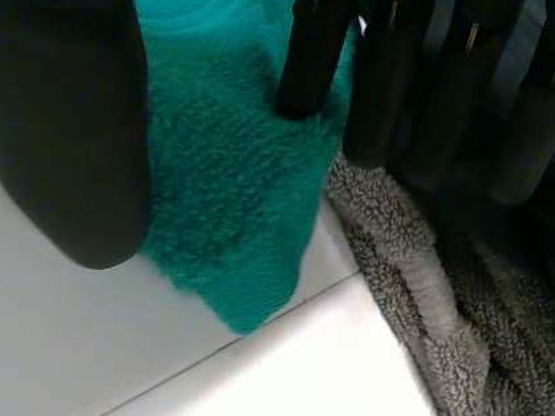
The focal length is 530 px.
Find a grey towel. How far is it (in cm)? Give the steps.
Location: (514, 375)
Endpoints: (407, 348), (536, 280)
Span in the image = √((536 − 407)² + (348 − 280)²) = 146 px
Actual span ≈ 5.7 cm
Depth = focal length × actual span / span in the image = 530 × 5.7 / 146 = 20.7 cm
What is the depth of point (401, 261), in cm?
19.6
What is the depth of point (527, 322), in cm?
20.3
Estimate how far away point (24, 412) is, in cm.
9.6
